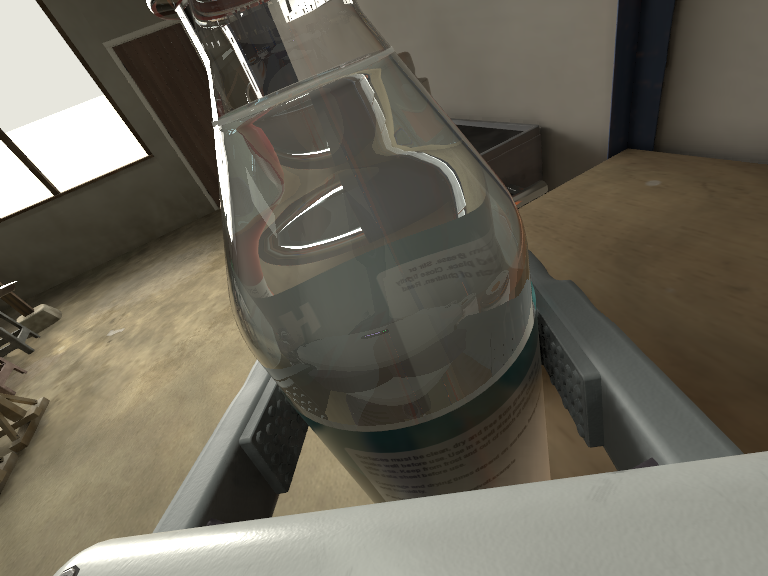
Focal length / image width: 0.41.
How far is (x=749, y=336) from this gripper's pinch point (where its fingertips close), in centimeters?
25.6

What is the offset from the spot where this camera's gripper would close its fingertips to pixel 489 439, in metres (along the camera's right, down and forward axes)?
(0.014, 0.033, -0.066)

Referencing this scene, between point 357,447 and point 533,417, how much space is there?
0.161ft

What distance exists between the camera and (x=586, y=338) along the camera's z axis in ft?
0.247

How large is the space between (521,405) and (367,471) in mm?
42

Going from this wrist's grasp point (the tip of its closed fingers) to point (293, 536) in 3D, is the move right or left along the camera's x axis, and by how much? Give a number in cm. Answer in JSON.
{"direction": "left", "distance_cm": 2.3}

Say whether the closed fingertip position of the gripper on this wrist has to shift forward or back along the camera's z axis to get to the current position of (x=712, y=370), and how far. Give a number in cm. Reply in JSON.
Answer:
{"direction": "forward", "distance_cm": 7.6}

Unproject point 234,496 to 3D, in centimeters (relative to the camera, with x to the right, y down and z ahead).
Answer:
(-3.4, 4.8, 7.7)

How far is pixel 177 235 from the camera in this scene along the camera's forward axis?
4.472 meters

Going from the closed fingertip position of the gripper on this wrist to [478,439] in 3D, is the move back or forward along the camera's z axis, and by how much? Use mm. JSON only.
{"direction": "back", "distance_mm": 68}

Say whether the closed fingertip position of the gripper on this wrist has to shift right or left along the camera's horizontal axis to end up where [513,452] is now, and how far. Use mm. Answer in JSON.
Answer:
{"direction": "right", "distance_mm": 23}

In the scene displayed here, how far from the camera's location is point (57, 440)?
193.4 centimetres

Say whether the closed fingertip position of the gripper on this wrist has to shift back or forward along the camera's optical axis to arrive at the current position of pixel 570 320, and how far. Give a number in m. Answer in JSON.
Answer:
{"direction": "back", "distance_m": 0.064}

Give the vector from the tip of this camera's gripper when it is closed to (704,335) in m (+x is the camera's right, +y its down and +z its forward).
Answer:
(0.218, 0.031, 0.096)

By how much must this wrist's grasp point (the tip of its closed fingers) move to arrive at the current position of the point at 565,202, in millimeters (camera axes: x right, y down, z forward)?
(219, -111, 283)

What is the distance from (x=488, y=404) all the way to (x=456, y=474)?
0.024 metres

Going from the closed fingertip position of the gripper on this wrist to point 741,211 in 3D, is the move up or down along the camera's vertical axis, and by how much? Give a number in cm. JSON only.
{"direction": "up", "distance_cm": 7.5}

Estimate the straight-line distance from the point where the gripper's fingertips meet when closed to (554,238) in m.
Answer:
0.302

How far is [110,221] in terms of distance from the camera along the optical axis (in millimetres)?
4408

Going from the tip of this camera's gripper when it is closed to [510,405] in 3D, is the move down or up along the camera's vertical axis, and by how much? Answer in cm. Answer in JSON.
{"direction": "down", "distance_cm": 2.5}
